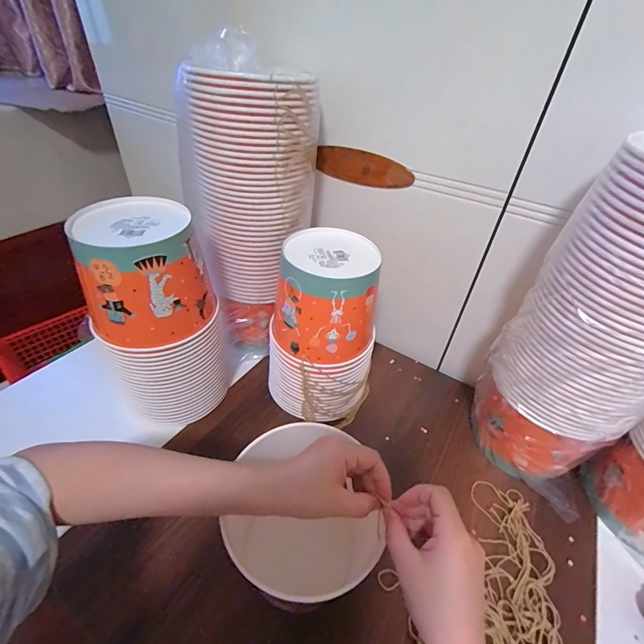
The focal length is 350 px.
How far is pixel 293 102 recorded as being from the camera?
0.43 metres

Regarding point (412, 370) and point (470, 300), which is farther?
point (412, 370)

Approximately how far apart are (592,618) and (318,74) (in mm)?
900

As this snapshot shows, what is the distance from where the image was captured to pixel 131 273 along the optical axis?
0.37 m

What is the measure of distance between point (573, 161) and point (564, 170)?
0.01 meters

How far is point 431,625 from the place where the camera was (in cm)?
23.7

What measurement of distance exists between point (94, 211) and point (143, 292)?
12.3cm

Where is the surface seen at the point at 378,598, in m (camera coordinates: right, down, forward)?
(0.063, 0.312, 0.393)

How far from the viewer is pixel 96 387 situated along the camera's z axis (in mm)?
605

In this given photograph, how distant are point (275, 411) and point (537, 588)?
0.40 metres

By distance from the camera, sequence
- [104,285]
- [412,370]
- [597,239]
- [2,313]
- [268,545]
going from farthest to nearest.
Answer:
[2,313] > [412,370] > [268,545] > [104,285] > [597,239]

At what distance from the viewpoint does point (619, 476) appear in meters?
0.45

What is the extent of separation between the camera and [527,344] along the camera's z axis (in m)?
0.41

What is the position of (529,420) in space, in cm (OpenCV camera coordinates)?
(25.8, 12.2, 43.4)

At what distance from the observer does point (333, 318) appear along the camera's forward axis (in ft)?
1.43

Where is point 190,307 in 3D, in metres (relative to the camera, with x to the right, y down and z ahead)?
(-0.162, -0.018, 0.431)

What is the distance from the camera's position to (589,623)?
0.39 metres

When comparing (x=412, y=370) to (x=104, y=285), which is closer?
(x=104, y=285)

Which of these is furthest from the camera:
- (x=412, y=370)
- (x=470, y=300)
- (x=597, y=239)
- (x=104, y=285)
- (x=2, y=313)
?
(x=2, y=313)

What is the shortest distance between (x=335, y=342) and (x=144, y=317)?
232 millimetres

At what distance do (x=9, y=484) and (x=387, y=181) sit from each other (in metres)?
0.56

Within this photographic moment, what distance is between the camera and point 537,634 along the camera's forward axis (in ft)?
1.23

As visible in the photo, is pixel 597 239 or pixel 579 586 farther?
pixel 579 586
